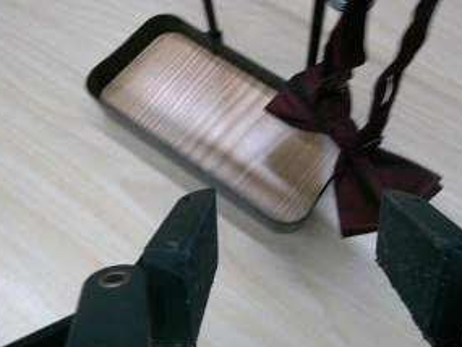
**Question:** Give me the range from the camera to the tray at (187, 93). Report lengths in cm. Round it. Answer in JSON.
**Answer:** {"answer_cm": 29}

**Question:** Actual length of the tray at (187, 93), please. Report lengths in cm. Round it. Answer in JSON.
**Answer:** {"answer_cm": 20}

